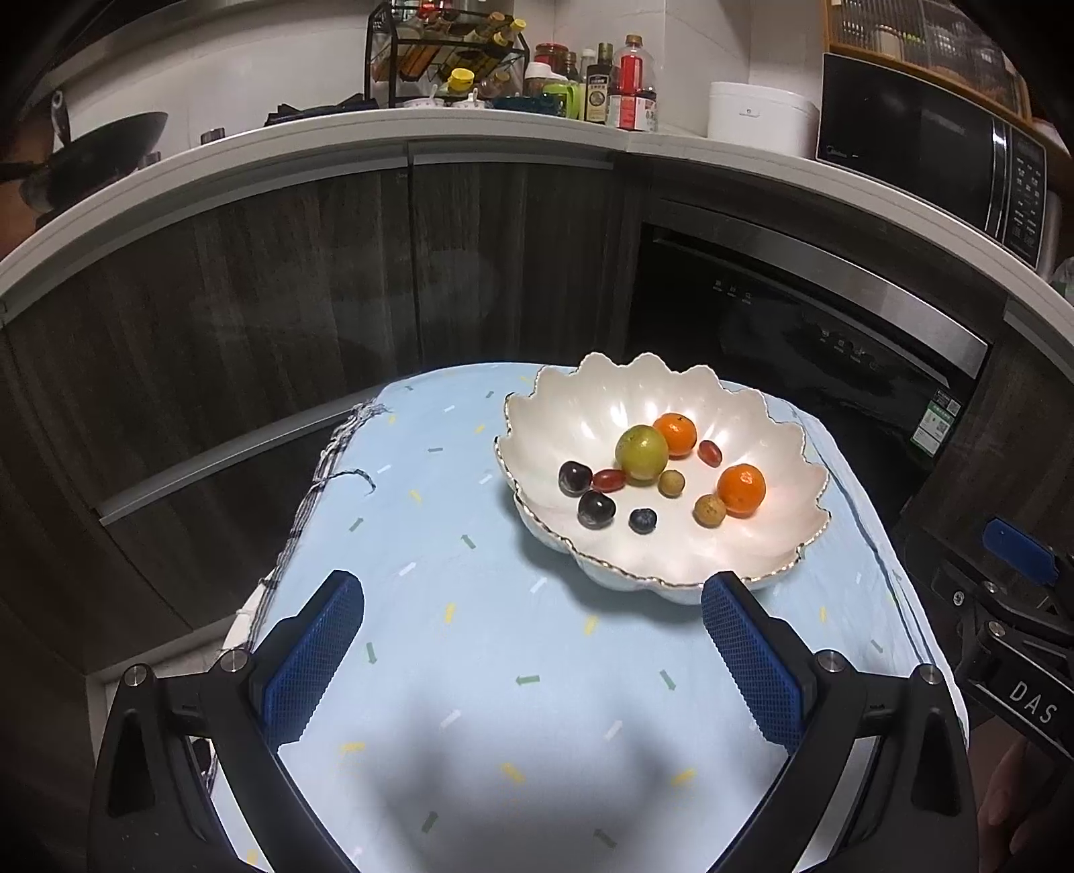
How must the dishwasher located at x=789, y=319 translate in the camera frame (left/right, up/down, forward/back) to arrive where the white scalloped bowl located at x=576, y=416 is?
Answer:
Left: 324 mm, down: 156 mm and back: 76 mm.
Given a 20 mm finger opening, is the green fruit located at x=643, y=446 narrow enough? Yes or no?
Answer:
No.
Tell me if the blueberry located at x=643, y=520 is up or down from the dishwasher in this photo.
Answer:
Down.
